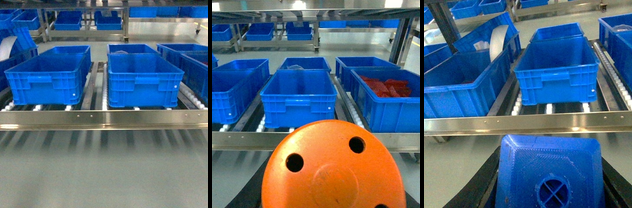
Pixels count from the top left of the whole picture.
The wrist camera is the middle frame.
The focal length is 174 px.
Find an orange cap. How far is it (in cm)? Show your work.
Position in the image: (333, 169)
Opposite edges: (267, 163), (395, 163)
Size in the image = 395 - 267 = 128 px
Actual size: about 5.7 cm
Depth = focal length * actual size / size in the image = 174 * 5.7 / 128 = 7.7 cm
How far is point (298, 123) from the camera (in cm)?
76.9
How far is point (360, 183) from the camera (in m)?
0.070
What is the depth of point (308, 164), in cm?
7.5
